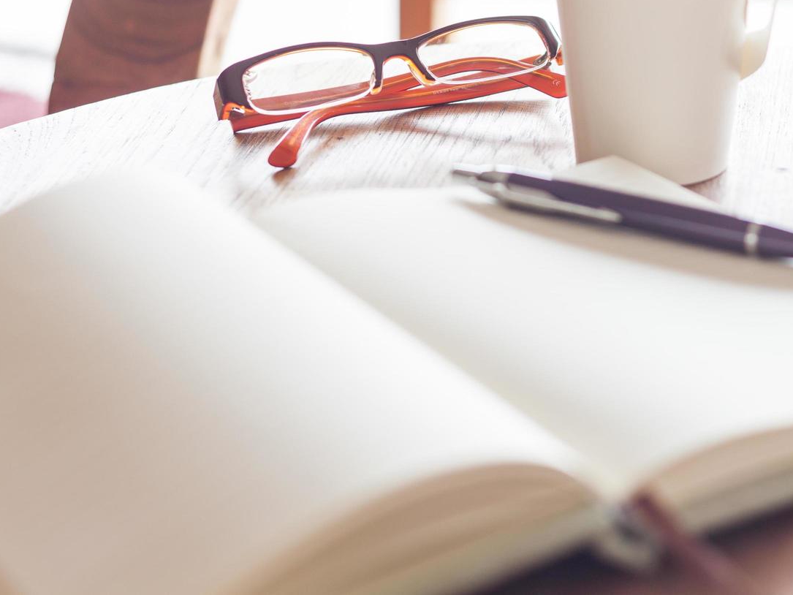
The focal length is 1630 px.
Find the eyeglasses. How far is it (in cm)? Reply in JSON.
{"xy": [367, 87], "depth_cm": 63.1}
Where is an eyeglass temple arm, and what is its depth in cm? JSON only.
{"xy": [410, 82], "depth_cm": 63.2}
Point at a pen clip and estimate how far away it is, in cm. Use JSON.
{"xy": [546, 202], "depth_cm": 49.4}
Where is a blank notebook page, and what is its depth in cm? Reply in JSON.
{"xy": [634, 322], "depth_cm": 43.0}
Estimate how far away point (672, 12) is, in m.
0.52
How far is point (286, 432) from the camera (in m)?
0.39
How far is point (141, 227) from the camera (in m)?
0.48
